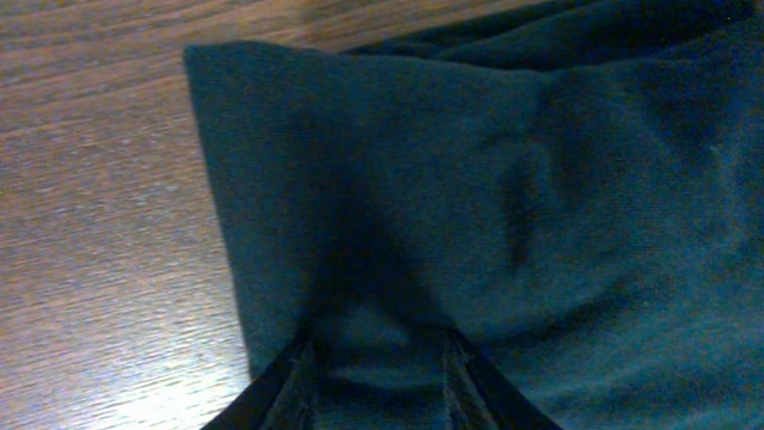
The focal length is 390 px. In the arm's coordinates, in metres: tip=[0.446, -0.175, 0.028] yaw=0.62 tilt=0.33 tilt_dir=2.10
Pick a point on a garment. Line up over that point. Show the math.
Garment: at (486, 174)
Going straight down, the gripper lands at: (378, 330)
Offset right in the image ≈ 0.031 m
Offset up in the image ≈ 0.043 m
Image right, in the arm's axes = (cos(yaw), sin(yaw)) = (cos(0.62), sin(0.62)) = (0.814, 0.581)
Image up, in the arm's axes = (-sin(yaw), cos(yaw)) = (-0.581, 0.814)
Move = offset right × image right + offset up × image up = 0.031 × (0.814, 0.581) + 0.043 × (-0.581, 0.814) = (0.000, 0.053) m
Goal = tip + move = (0.446, -0.175) + (0.000, 0.053) = (0.446, -0.122) m
Length of the move = √(0.000² + 0.053²) = 0.053 m
Already lined up (within 0.02 m)? 0.053 ≥ 0.02, so no
